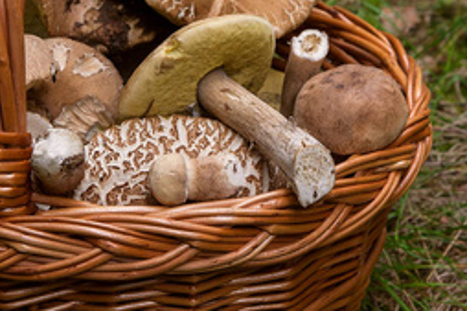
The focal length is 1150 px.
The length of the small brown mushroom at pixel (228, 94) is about 120 millimetres.
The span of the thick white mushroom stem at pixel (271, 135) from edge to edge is 21 millimetres.
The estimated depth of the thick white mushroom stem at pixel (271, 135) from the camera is 612 millimetres.
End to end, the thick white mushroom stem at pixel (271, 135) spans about 90 millimetres.
